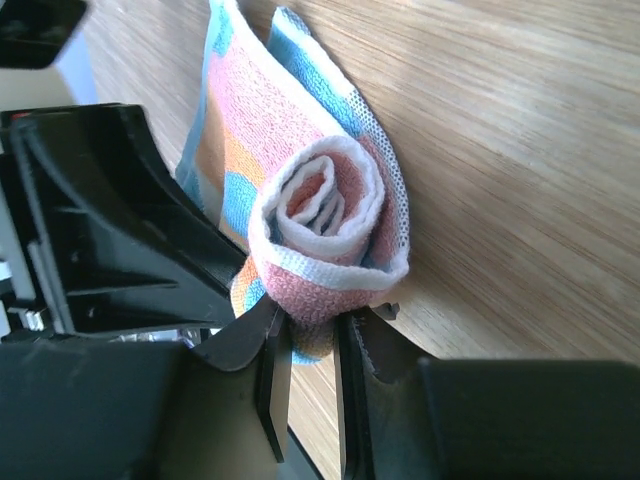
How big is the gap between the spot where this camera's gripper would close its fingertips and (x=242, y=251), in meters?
0.059

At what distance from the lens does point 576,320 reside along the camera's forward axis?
0.309ft

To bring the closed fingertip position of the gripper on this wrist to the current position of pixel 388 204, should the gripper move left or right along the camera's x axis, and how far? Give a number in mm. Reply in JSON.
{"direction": "right", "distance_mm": 24}

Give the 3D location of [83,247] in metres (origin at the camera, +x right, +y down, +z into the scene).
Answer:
(-0.110, 0.004, 0.180)

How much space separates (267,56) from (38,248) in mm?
129

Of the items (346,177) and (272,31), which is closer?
(346,177)

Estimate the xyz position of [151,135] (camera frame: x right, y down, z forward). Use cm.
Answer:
(-9.3, -5.7, 21.3)

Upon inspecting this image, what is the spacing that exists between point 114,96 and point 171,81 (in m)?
0.208

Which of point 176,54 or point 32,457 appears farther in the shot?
point 176,54

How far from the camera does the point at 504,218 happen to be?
10.1cm

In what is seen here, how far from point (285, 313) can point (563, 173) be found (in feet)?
0.253

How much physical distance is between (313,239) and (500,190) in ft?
0.168

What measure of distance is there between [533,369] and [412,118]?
95 mm

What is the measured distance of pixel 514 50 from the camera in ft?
0.285

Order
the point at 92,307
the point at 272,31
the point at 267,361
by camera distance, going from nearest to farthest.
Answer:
the point at 267,361, the point at 272,31, the point at 92,307

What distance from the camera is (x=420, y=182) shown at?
12.0cm

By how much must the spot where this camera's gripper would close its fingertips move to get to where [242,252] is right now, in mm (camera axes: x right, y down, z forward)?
(-36, -12, 43)

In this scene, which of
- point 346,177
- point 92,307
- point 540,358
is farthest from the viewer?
point 92,307

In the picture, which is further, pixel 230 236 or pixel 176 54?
pixel 176 54

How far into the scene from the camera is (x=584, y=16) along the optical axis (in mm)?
75

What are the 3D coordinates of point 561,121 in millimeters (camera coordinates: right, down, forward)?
(52, -25, 84)

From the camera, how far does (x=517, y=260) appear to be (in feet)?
0.334

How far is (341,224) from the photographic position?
0.407ft

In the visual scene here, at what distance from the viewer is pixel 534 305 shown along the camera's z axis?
0.102m

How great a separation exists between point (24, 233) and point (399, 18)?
17.4cm

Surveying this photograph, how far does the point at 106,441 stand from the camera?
3.0cm

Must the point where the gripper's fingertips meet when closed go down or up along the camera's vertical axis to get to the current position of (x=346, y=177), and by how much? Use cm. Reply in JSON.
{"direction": "up", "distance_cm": 3.8}
